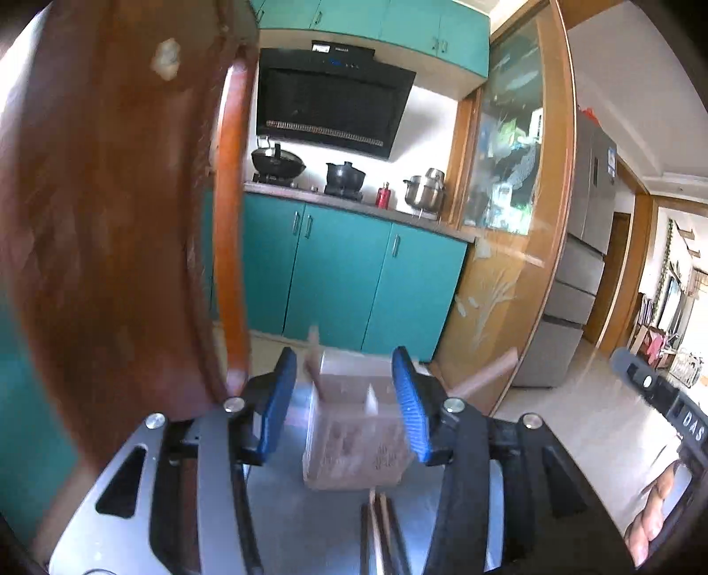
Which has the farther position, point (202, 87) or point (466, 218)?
point (466, 218)

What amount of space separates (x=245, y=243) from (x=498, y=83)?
1.688m

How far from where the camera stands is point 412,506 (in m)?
0.257

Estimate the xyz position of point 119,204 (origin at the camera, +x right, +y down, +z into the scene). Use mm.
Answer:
(-114, -42, 99)

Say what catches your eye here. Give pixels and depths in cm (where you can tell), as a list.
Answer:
- chopsticks (380, 531)
- basket (354, 434): 25.1 cm

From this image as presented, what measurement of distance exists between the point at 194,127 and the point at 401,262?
120.3 centimetres

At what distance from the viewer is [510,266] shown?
0.940m

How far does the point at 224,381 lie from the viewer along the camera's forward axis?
9.56 inches

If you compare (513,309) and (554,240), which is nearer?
(554,240)

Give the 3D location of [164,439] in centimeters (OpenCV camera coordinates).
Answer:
(-5.1, 4.5, 5.7)

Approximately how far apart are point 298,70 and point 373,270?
4.013 ft

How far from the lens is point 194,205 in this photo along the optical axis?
178 mm

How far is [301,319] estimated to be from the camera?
1372mm

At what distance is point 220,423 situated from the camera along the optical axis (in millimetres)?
67

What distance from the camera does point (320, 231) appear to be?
1.249 meters

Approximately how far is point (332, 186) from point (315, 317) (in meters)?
0.707

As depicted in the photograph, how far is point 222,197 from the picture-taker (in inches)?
10.58

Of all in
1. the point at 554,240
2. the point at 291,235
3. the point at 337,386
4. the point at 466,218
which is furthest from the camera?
the point at 466,218
